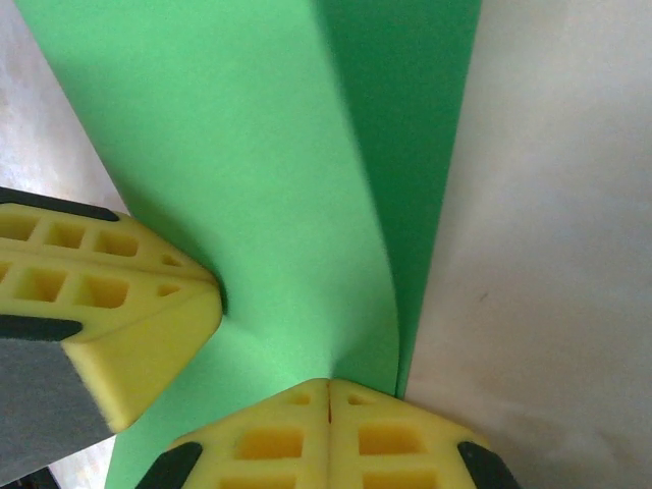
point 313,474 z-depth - 0.056 meters
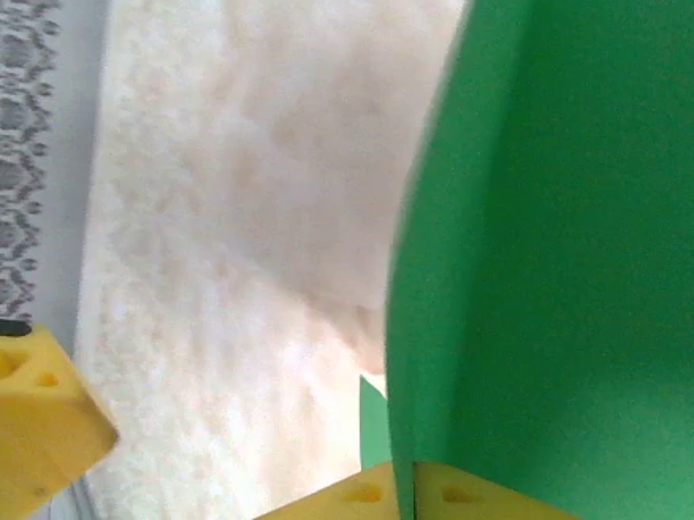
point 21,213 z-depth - 0.658 meters
